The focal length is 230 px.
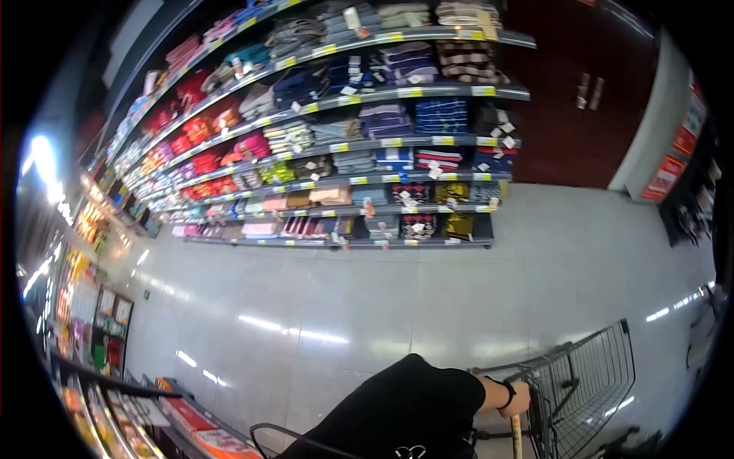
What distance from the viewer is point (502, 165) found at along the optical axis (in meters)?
0.95

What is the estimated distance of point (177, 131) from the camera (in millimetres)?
940

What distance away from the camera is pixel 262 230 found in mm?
1830

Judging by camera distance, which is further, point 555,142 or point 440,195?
point 555,142

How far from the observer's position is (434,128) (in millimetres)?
865

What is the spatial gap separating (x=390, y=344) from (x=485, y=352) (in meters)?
0.65

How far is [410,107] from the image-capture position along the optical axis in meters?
0.83

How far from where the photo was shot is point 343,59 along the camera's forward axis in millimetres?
707

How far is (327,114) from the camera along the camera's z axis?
1.03 m

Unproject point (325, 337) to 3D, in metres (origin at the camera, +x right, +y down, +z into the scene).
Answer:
(-0.370, 0.782, 1.602)

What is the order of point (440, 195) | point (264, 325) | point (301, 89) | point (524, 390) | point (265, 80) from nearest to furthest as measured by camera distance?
point (524, 390) < point (301, 89) < point (265, 80) < point (440, 195) < point (264, 325)

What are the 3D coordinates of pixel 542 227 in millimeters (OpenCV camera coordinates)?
(1000, -35, 1139)

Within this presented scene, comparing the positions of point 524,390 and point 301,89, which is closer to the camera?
point 524,390

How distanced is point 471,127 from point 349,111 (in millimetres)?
551

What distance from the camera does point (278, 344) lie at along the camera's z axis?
157.0 centimetres

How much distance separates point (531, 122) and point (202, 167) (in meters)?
2.83

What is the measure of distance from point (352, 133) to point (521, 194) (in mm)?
1126

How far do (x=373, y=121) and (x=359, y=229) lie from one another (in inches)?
39.29

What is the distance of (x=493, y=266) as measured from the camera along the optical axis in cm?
147.5

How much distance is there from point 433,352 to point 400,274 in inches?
24.52

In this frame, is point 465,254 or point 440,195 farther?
point 465,254

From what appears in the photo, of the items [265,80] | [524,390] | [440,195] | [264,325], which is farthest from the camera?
[264,325]

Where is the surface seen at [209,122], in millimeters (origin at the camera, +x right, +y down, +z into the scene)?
(-898, -599, 923)
